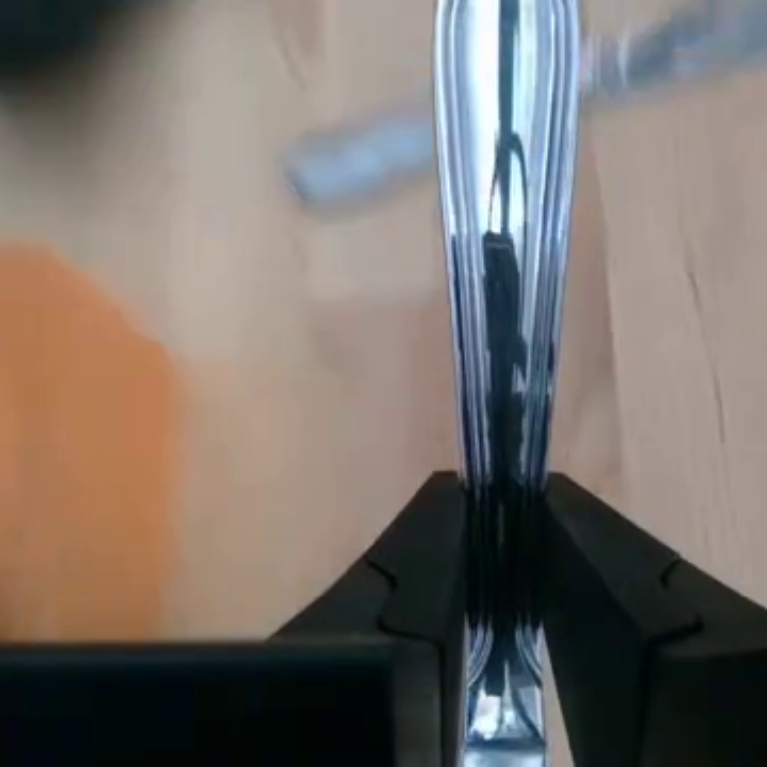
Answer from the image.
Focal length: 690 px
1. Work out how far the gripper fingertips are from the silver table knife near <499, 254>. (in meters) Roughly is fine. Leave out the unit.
0.04
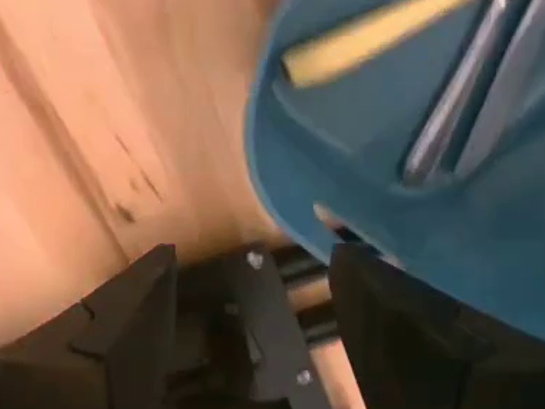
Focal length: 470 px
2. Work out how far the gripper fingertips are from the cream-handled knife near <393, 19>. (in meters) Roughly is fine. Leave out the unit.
0.19
